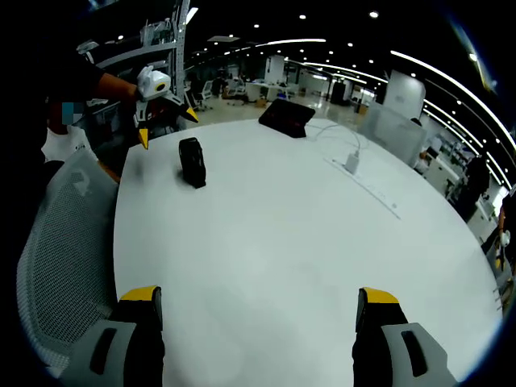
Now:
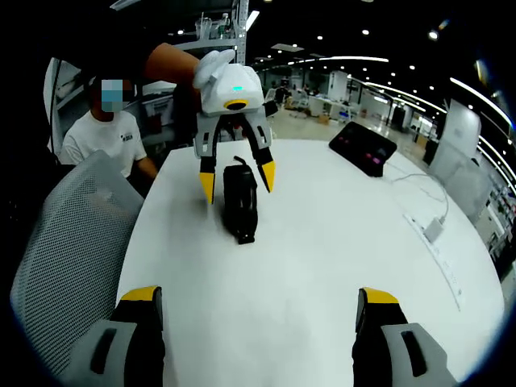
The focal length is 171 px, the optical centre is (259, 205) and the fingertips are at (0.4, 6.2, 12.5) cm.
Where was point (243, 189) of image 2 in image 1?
[193, 150]
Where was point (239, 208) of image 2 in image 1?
[193, 162]
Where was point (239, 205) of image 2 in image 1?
[192, 159]
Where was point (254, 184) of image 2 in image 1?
[199, 147]
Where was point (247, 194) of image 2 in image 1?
[196, 153]
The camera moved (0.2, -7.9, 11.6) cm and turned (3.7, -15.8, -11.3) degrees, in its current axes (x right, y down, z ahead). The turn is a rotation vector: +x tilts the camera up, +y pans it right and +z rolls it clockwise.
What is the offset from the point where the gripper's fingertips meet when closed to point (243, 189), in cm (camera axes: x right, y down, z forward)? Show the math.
Match in image 1: (193, 150)
Lens distortion: too large to triangulate
Depth ≈ 22.7 cm
Right of the camera = (x - centre x) · depth / focal length = (243 - 259) · 22.7 / 171 = -2.1 cm
Down from the camera = (y - centre y) · depth / focal length = (189 - 205) · 22.7 / 171 = -2.1 cm
Offset = (right, down, depth) - fingertips = (-2.1, -2.1, 22.7) - (0.4, 6.2, 12.5) = (-2.5, -8.3, 10.2) cm
Between the fingers? no
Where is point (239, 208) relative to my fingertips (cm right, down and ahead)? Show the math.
Match in image 1: (193, 162)
Lens distortion: too large to triangulate
Depth ≈ 23.4 cm
Right of the camera = (x - centre x) · depth / focal length = (239 - 259) · 23.4 / 171 = -2.7 cm
Down from the camera = (y - centre y) · depth / focal length = (208 - 205) · 23.4 / 171 = 0.4 cm
Offset = (right, down, depth) - fingertips = (-2.7, 0.4, 23.4) - (0.4, 6.2, 12.5) = (-3.1, -5.8, 10.9) cm
Between the fingers? no
